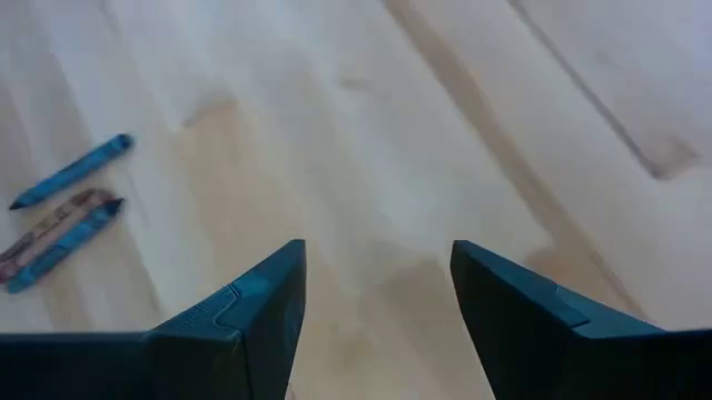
The side-to-side move that centers the gripper on the dark blue-green crayon @ (117, 146) is 15 centimeters to the left.
In the wrist camera image, the vertical offset of the dark blue-green crayon @ (117, 146) from the gripper's pointing line is 1 centimeter up.
Depth-wise, along the approach, the dark blue-green crayon @ (117, 146) lies in front of the fingers by 11 centimeters.
